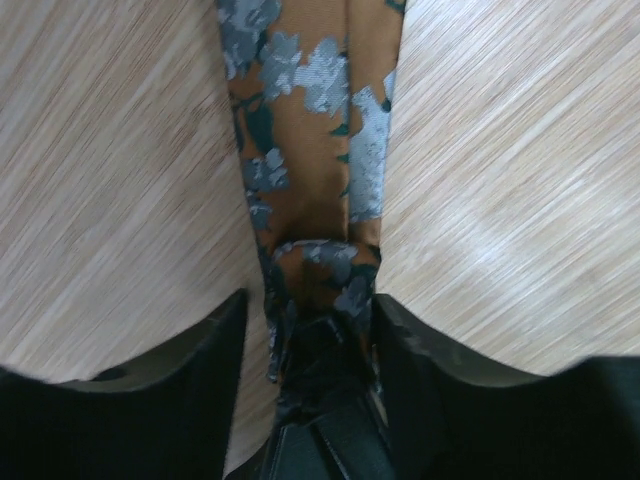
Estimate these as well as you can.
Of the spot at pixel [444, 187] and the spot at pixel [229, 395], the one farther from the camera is the spot at pixel [444, 187].
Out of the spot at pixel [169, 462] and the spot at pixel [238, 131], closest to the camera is the spot at pixel [169, 462].
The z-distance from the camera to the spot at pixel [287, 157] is 108 mm.
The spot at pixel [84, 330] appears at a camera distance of 148 mm.
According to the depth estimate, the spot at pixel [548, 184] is 147 mm from the camera.
